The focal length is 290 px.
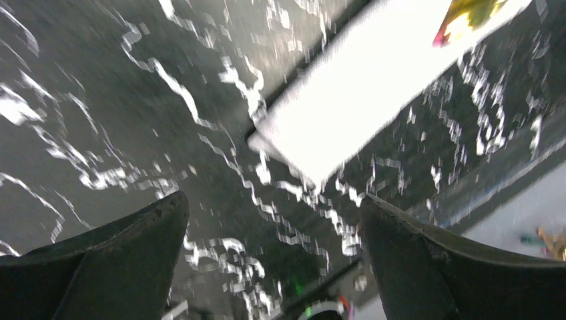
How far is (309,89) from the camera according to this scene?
22.1cm

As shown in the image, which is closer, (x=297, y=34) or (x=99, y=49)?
(x=99, y=49)

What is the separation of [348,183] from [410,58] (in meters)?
0.137

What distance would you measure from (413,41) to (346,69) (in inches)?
2.14

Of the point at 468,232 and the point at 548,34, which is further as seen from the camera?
the point at 468,232

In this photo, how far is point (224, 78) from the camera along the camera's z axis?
0.708 feet

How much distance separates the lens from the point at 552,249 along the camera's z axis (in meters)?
0.556

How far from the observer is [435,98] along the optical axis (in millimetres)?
289

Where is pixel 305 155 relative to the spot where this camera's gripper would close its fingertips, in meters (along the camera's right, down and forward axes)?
(0.025, -0.024, 0.088)

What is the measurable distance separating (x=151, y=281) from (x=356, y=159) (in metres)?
0.233

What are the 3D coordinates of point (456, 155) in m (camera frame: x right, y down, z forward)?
(0.214, -0.009, 0.343)

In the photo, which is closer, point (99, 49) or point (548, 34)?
point (99, 49)

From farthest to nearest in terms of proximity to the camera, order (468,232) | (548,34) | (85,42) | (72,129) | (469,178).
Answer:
(468,232) → (469,178) → (548,34) → (72,129) → (85,42)

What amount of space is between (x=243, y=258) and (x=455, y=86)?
0.934ft

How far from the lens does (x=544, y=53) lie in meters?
0.306

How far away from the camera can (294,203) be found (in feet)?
0.981

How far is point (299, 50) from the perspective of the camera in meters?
0.223

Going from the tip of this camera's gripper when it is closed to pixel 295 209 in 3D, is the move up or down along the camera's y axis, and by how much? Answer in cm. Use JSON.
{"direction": "down", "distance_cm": 3.1}

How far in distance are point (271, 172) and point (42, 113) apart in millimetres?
177

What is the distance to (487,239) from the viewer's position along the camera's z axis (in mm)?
472

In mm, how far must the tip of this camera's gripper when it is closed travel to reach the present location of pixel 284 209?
153

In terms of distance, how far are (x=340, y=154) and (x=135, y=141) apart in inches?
6.53

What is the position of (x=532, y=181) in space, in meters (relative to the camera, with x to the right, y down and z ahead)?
(0.379, 0.027, 0.424)

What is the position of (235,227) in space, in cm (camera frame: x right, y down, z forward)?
(-4.2, 6.4, 29.0)

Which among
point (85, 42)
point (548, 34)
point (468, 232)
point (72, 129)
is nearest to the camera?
point (85, 42)

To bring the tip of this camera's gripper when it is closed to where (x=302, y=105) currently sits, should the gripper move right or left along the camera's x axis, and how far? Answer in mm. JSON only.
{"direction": "right", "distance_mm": 22}

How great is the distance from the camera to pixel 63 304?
0.209 feet
